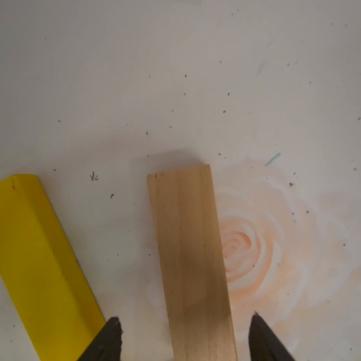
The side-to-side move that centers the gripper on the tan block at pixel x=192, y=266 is two millimetres right.
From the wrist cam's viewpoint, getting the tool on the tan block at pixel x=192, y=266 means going up.
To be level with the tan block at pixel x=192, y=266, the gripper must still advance twenty millimetres.
